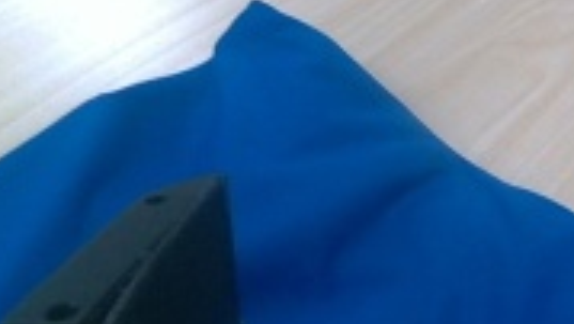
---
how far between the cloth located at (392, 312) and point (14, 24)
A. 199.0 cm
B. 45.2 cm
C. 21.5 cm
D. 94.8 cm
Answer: C
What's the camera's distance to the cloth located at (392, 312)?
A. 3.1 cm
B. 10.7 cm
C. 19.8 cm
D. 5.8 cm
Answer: C
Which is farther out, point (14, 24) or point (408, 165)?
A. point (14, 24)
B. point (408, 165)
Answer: A
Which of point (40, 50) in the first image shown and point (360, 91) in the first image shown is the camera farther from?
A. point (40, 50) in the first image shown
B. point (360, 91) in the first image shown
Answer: A
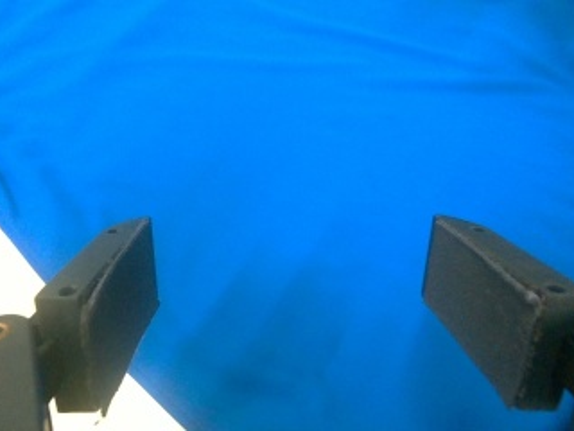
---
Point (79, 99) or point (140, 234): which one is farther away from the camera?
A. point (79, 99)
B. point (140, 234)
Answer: A
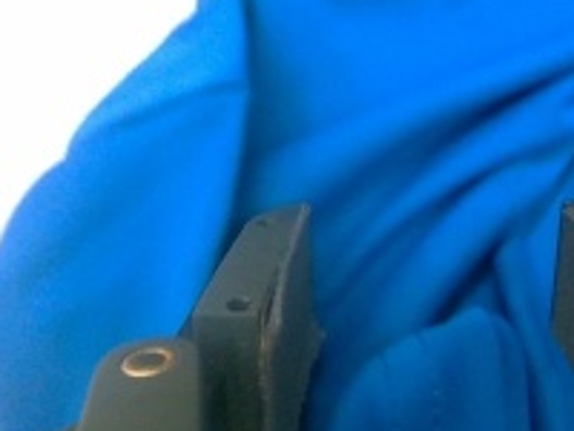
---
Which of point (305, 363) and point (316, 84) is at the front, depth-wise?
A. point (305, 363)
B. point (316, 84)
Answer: A
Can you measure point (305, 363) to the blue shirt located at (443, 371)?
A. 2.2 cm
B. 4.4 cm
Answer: A
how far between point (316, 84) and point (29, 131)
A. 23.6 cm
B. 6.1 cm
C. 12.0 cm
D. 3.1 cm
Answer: B
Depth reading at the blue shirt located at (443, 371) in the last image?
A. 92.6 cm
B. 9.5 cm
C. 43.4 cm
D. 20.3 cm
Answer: B
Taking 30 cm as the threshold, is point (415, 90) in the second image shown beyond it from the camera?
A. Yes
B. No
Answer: B
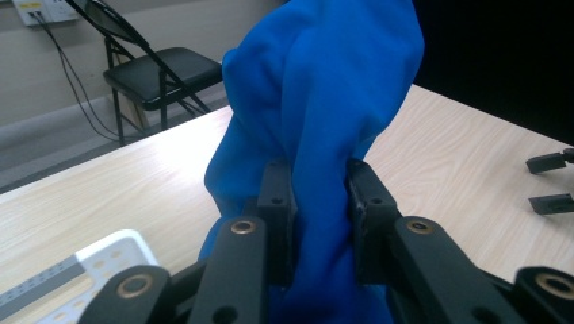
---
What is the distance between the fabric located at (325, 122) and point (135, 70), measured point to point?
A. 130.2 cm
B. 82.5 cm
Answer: A
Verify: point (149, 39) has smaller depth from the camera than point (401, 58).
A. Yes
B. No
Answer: B
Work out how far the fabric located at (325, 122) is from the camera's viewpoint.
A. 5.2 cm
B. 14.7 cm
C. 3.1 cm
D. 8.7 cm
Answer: D
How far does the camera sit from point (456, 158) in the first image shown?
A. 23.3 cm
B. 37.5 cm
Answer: A
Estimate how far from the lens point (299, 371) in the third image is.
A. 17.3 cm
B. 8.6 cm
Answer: B
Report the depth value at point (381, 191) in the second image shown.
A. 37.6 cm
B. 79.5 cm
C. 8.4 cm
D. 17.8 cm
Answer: D
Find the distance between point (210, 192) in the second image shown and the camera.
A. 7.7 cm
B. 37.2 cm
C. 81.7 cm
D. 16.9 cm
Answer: D
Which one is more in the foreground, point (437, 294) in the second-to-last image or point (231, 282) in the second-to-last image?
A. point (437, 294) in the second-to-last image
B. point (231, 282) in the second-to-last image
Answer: B
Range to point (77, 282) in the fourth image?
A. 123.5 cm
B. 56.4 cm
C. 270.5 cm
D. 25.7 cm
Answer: D
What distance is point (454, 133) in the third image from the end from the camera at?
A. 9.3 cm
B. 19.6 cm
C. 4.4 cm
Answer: B
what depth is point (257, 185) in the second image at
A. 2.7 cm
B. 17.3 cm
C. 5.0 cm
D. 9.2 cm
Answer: B
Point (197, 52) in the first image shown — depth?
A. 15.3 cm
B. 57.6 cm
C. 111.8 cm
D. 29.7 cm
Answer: D
